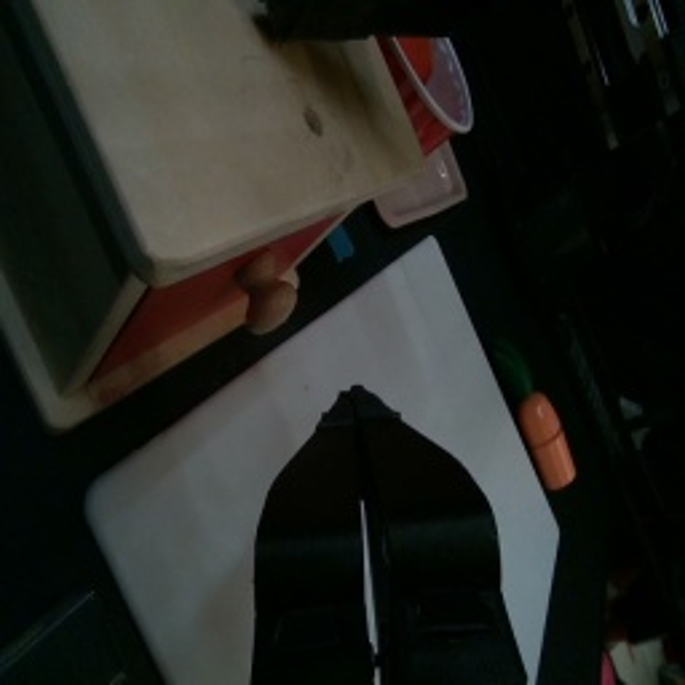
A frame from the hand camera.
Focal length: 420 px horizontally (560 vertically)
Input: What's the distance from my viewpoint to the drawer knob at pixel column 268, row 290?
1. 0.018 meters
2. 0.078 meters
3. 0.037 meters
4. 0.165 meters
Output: 4. 0.165 meters
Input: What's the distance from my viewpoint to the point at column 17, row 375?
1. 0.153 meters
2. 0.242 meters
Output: 1. 0.153 meters
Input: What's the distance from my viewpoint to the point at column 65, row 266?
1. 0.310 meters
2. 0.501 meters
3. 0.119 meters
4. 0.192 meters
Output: 3. 0.119 meters
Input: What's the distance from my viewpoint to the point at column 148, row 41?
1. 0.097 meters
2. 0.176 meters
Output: 1. 0.097 meters
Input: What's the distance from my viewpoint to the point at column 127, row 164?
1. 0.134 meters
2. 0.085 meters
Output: 2. 0.085 meters
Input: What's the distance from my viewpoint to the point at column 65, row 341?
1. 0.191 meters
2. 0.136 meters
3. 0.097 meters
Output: 2. 0.136 meters
